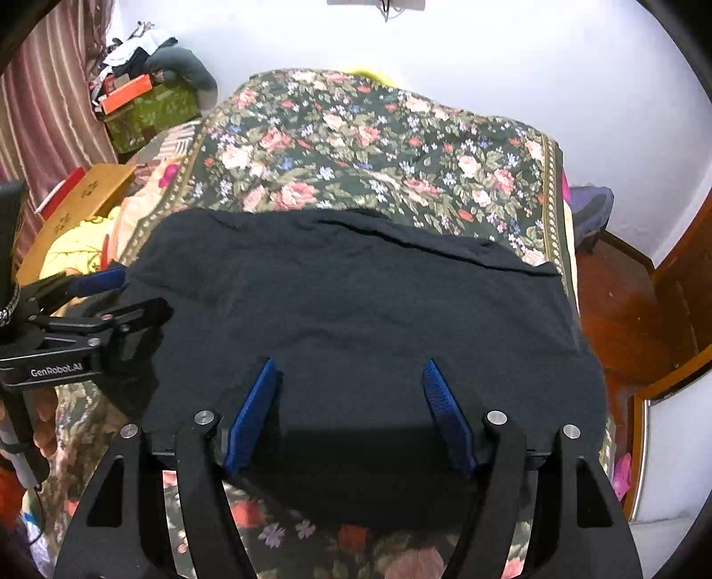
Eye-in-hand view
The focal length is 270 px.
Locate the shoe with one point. There isn't a shoe in this view.
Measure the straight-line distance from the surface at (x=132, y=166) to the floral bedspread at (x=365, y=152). 66.2 cm
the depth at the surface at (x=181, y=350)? 13.7 cm
